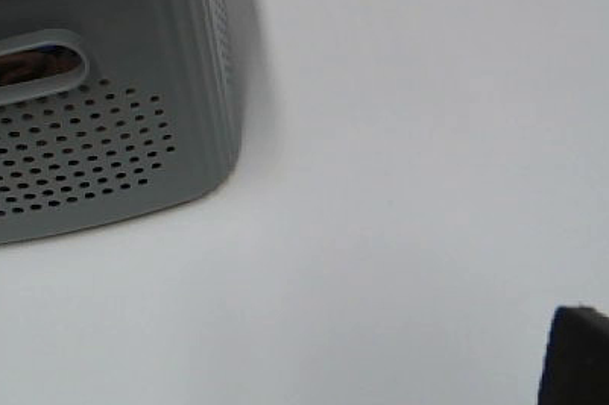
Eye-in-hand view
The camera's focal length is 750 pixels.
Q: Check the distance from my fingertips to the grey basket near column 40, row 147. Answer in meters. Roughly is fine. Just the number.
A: 0.28
